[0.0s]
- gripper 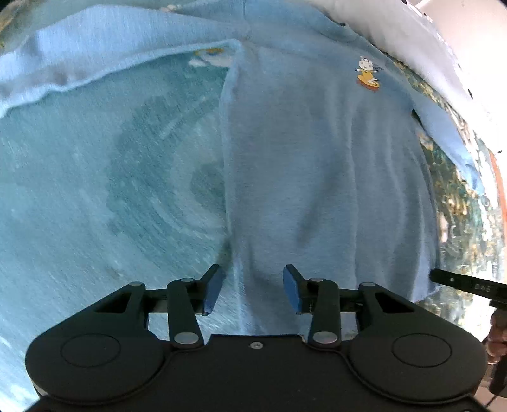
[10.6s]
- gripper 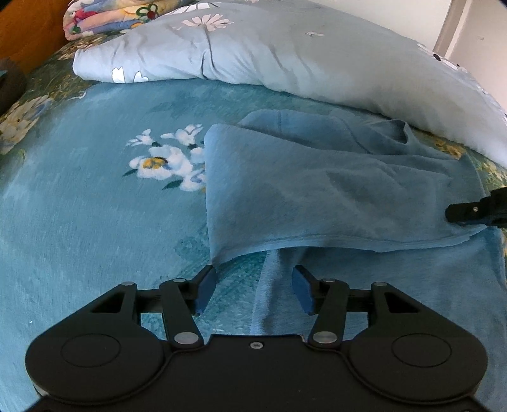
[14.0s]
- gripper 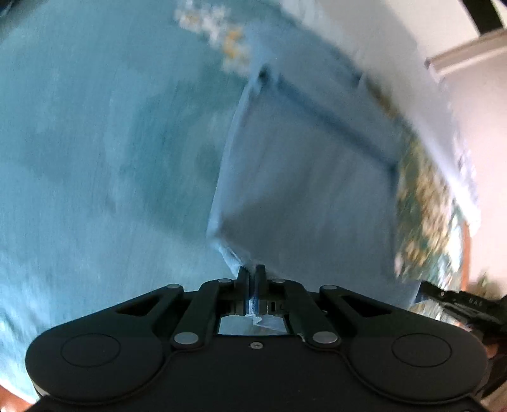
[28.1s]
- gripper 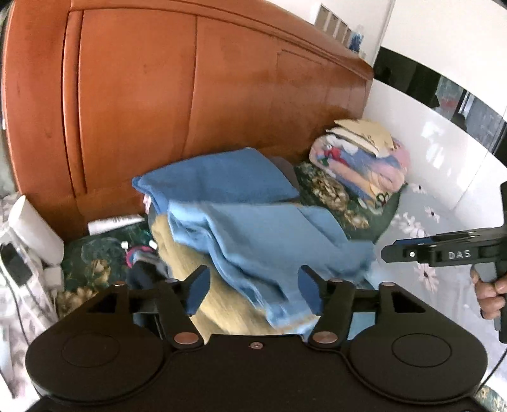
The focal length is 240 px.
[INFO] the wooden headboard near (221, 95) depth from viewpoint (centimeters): 53.0
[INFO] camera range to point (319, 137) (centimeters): 102.0
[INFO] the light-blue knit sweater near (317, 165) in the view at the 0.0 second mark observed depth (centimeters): 21.6
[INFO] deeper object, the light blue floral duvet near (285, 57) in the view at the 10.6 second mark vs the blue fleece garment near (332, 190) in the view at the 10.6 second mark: light blue floral duvet
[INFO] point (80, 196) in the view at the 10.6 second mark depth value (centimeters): 19.0
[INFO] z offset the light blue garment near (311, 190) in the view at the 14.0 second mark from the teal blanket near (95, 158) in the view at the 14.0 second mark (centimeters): 11.4
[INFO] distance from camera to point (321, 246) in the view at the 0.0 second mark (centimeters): 19.2
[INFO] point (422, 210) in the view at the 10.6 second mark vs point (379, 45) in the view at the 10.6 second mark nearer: point (422, 210) in the view at the 10.6 second mark
